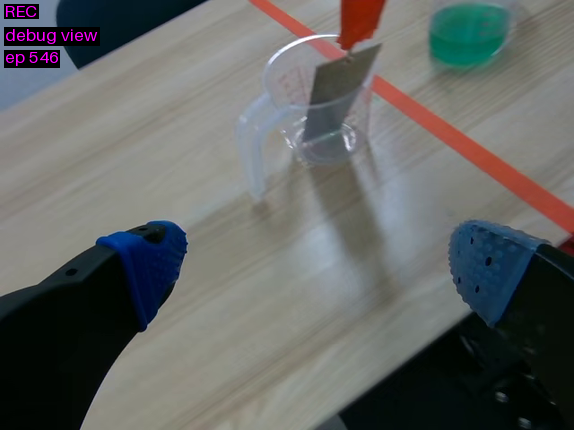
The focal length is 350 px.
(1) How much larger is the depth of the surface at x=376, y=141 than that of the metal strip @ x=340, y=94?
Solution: approximately 8.3 centimetres
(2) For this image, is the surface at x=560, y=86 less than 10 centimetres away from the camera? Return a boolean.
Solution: false
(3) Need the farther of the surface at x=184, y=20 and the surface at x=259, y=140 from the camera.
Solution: the surface at x=184, y=20
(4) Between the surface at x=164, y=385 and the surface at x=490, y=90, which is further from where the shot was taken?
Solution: the surface at x=490, y=90
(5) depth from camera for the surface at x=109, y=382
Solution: approximately 27.4 centimetres
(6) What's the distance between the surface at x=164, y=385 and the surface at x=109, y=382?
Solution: approximately 4.8 centimetres
